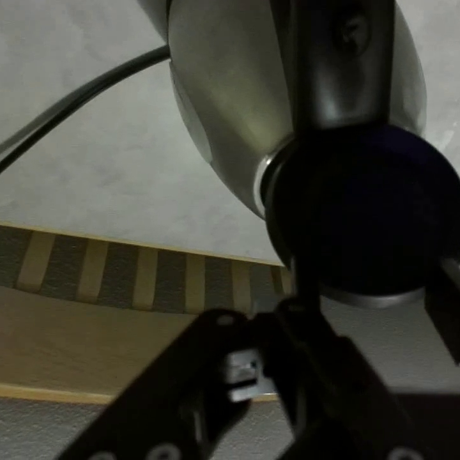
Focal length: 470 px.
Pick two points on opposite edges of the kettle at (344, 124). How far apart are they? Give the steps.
Physical size ~ 12.2 cm
Opposite edges: (215, 171), (426, 95)
Apparent size = sqrt((426 - 215)**2 + (171 - 95)**2) = 224 px
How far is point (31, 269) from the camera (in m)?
0.517
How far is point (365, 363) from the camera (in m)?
0.095
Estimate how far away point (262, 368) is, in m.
0.118
